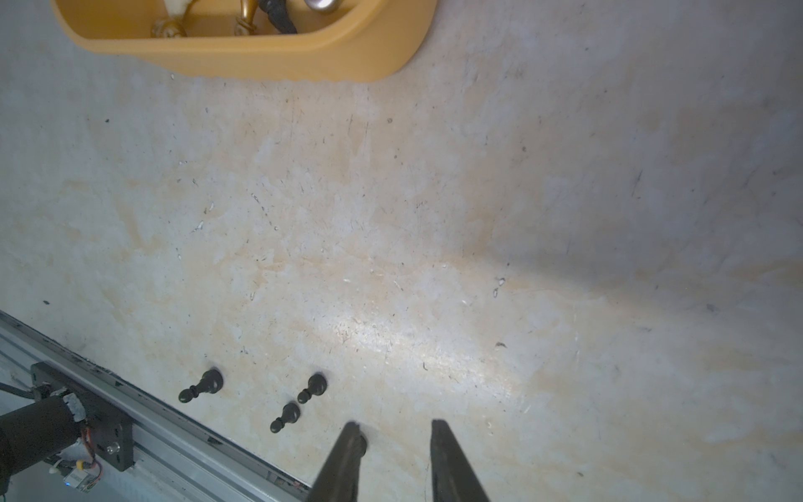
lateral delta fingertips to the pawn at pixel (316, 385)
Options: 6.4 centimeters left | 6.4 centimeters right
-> 6.4 centimeters left
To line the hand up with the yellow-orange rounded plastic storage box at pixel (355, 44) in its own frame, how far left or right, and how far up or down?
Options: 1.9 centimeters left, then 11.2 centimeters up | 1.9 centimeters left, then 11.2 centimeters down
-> 1.9 centimeters left, then 11.2 centimeters up
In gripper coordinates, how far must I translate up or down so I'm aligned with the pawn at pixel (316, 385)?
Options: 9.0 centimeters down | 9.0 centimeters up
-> 9.0 centimeters down
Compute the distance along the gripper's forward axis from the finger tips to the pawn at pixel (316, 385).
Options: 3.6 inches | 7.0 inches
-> 3.6 inches
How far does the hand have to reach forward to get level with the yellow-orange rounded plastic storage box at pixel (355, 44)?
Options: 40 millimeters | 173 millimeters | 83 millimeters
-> 83 millimeters
